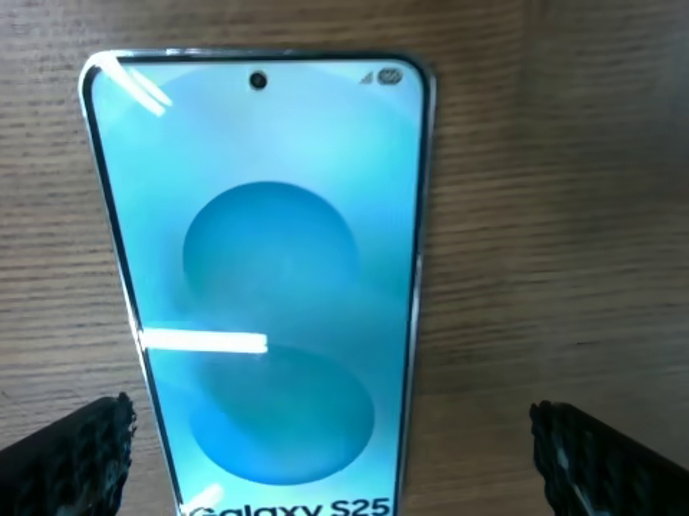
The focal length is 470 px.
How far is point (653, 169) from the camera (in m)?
0.12
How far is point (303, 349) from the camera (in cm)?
12.7
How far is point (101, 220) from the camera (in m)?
0.11
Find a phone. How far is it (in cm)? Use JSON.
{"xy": [261, 145], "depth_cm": 10.4}
